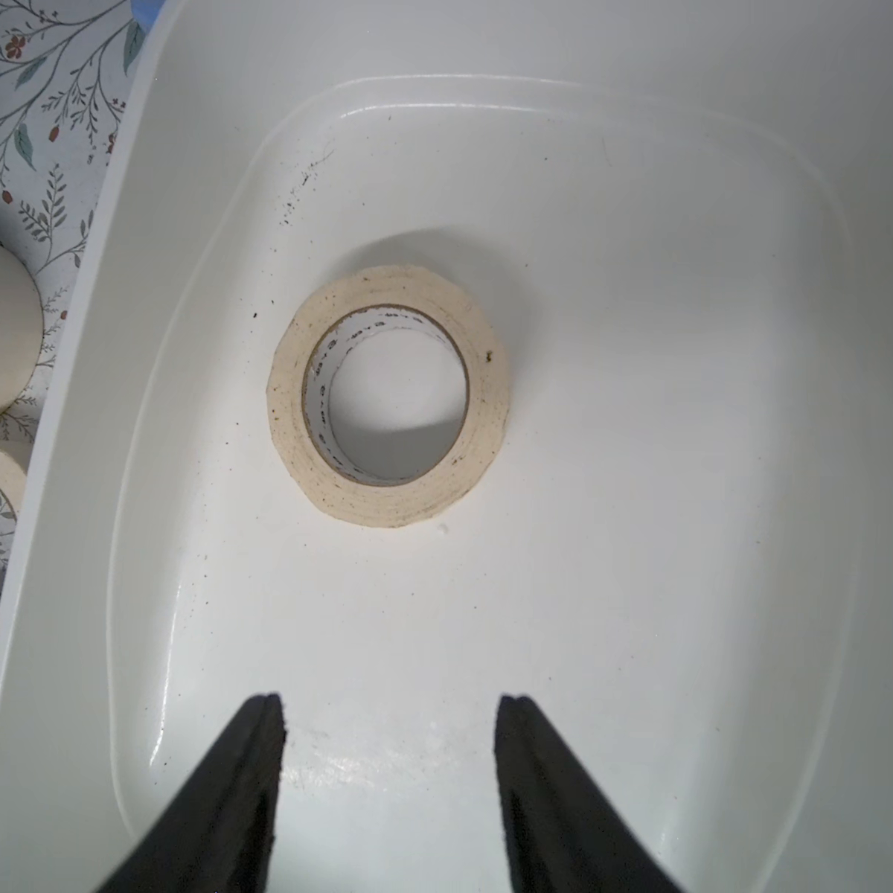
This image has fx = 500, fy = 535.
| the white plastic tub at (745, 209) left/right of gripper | Right |
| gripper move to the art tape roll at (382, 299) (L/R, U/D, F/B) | 1 cm to the left; 4 cm up; 18 cm forward |
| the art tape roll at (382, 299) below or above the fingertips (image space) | Above |
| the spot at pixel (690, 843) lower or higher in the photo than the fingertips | Lower |
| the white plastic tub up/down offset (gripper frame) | 7 cm up |
